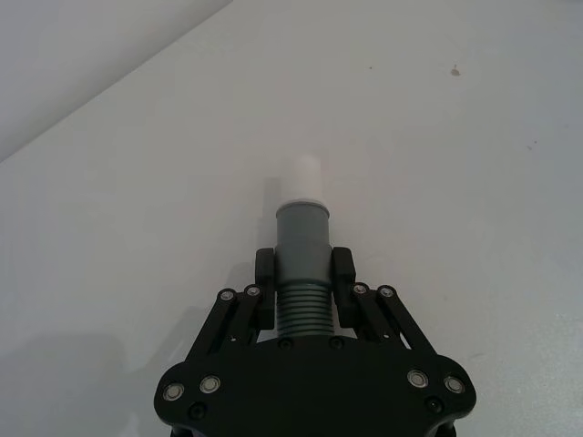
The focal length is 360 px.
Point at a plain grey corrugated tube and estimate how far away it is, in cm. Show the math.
Location: (304, 250)
Endpoints: (276, 246), (329, 245)
Size in pixels = sqrt((329 - 276)**2 + (246 - 245)**2) = 53 px
Actual size ~ 2.3 cm
Depth = focal length * actual size / size in pixels = 360 * 2.3 / 53 = 15.6 cm
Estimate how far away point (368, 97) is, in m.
0.209
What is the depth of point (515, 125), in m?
0.197
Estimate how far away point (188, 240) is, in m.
0.167
